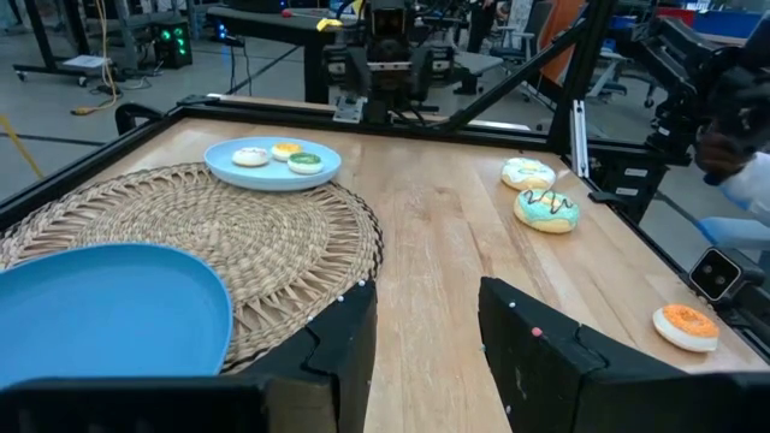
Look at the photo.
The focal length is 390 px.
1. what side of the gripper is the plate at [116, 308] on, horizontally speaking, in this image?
left
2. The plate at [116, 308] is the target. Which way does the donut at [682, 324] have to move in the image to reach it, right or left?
left
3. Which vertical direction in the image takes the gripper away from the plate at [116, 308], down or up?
up
